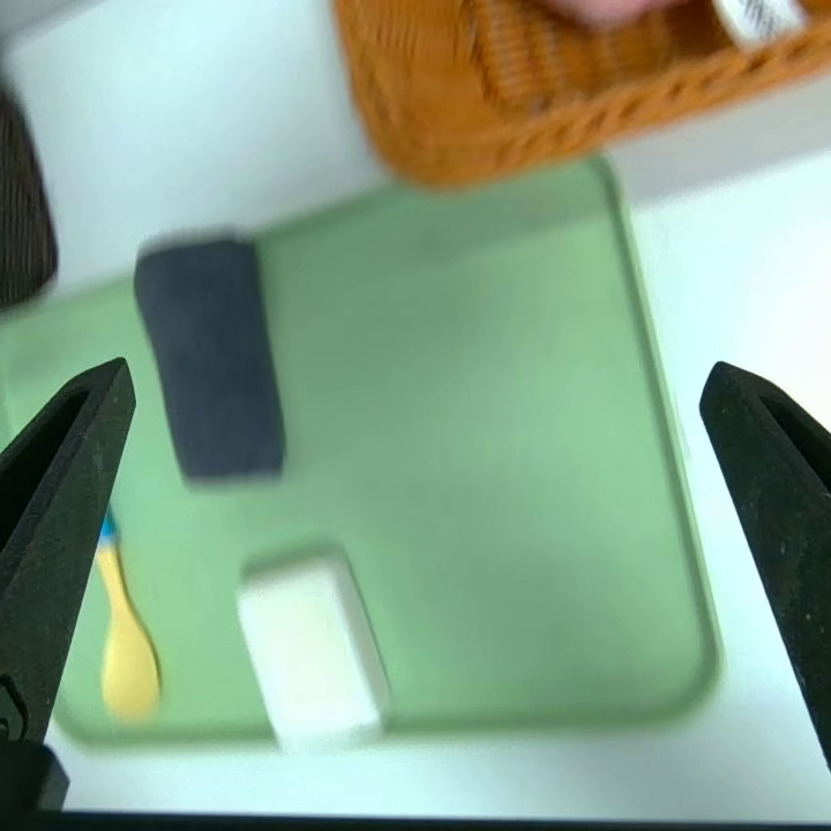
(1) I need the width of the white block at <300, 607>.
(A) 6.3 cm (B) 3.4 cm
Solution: (A) 6.3 cm
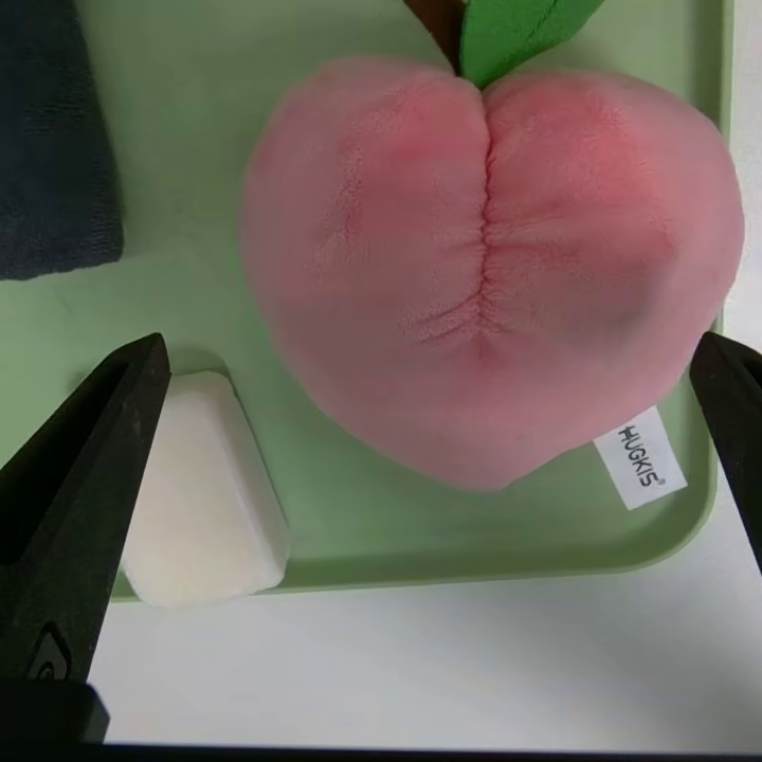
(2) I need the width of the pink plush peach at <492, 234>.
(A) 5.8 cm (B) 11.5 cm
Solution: (B) 11.5 cm
